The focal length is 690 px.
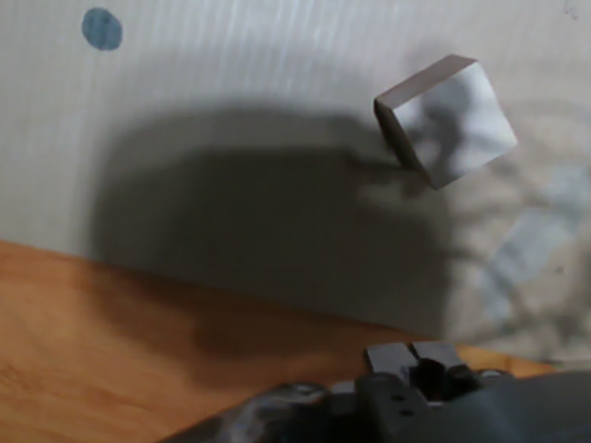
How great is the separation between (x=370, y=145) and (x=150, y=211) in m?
0.135

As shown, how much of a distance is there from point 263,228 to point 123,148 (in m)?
0.094

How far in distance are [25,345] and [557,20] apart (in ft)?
1.210

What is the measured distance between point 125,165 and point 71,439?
187 mm

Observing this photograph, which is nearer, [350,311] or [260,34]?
[260,34]

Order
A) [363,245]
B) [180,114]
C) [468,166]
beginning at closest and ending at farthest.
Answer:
[468,166]
[180,114]
[363,245]

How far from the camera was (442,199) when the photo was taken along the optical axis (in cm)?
41.8

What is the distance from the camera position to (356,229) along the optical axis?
1.380ft

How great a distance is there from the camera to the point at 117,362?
1.442 ft

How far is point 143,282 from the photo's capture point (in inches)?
16.70

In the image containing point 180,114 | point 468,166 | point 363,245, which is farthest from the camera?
point 363,245

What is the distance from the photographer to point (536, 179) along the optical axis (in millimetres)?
418

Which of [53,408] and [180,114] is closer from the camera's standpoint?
[180,114]

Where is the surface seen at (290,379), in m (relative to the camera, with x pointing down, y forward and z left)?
(0.102, 0.451, 0.003)

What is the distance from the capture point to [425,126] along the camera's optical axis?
0.353 metres

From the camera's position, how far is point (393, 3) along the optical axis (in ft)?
1.256

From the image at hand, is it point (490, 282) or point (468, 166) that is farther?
point (490, 282)

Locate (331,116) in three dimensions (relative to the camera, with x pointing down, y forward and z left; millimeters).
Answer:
(-61, 399, -21)

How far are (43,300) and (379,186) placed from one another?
0.214m

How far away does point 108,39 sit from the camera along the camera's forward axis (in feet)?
1.240

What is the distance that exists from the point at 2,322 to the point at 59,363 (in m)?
0.043

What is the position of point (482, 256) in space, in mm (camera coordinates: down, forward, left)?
(21, 431, -115)

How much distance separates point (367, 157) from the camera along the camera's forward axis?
0.408 meters
